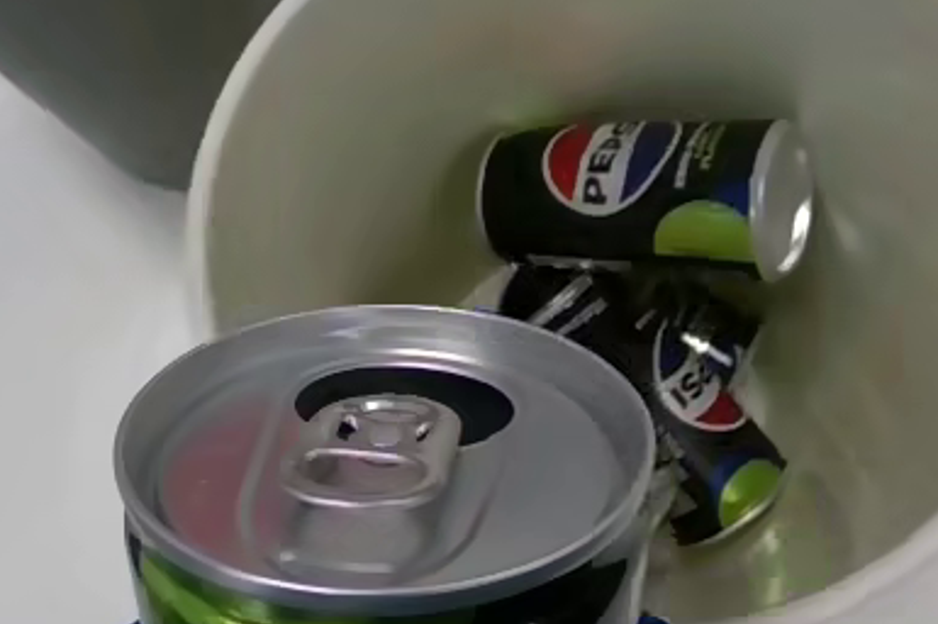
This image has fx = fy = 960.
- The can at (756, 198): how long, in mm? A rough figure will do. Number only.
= 113
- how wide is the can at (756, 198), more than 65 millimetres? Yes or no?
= No.
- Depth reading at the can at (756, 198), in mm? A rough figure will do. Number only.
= 290
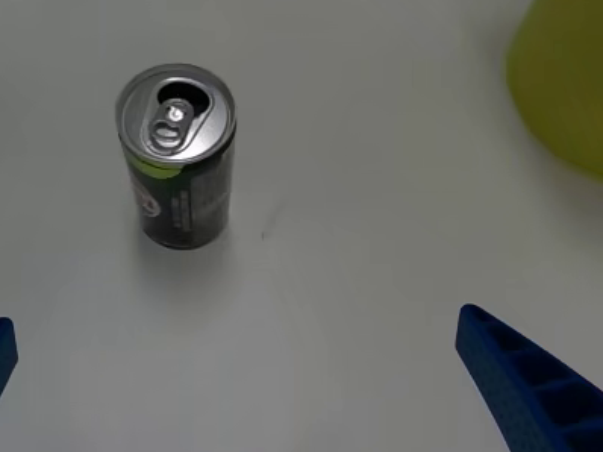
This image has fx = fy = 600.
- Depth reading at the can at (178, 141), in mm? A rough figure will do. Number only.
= 247
